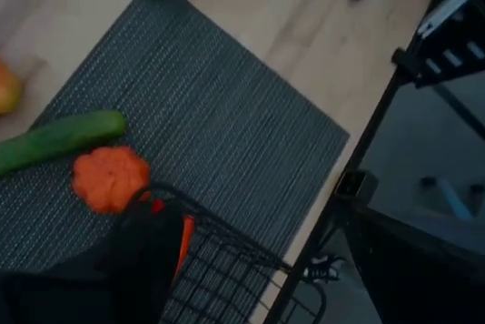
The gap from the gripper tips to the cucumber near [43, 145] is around 291 millimeters.
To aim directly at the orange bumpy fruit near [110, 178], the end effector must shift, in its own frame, down.
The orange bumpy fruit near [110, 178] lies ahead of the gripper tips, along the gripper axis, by 181 millimeters.
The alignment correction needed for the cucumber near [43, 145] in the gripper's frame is 215 millimeters left and 27 millimeters down.
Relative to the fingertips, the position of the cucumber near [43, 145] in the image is higher.
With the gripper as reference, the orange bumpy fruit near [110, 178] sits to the left.
